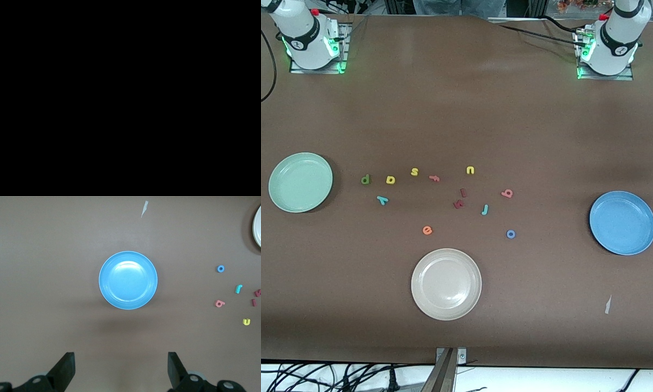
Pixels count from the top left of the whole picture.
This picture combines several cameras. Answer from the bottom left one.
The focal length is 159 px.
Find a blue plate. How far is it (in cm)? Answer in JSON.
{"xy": [128, 280], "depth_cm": 55.3}
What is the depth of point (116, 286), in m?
0.554
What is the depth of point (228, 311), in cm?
59.5
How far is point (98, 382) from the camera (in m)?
0.619
